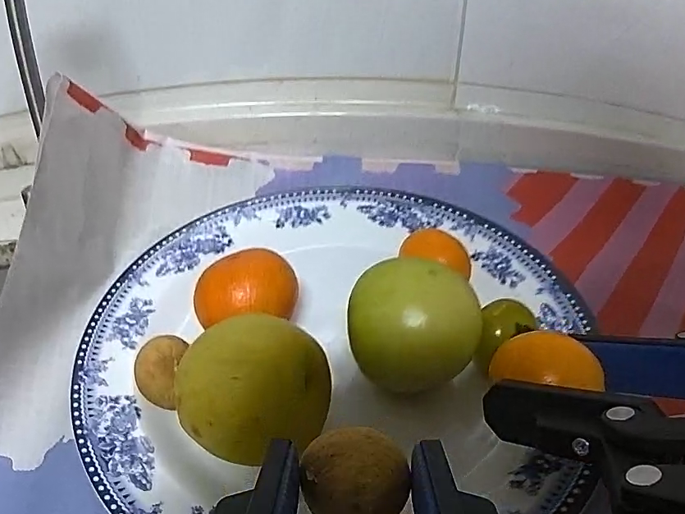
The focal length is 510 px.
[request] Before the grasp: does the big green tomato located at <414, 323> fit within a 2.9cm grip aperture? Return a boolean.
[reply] False
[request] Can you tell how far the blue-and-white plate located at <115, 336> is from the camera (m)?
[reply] 0.197m
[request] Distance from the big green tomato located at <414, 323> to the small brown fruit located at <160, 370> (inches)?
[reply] 3.5in
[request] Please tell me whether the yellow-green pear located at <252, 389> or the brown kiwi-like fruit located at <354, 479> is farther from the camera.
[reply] The yellow-green pear
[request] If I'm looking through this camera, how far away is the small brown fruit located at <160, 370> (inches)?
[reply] 6.7in
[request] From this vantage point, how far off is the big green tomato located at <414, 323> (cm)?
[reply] 16.6cm
